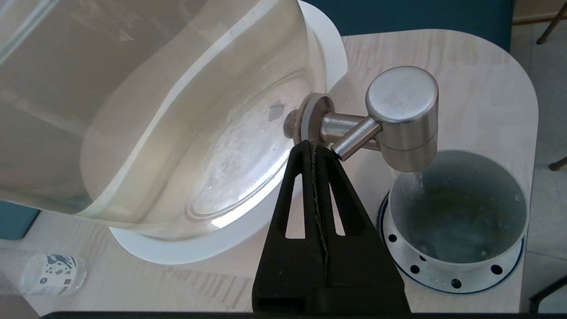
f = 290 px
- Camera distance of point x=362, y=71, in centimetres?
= 46.3
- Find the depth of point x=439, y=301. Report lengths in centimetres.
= 28.9
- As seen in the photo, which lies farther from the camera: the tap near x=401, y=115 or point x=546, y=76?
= point x=546, y=76
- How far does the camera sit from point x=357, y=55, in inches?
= 19.0
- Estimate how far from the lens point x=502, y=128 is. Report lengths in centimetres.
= 32.8
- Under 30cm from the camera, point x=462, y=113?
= no
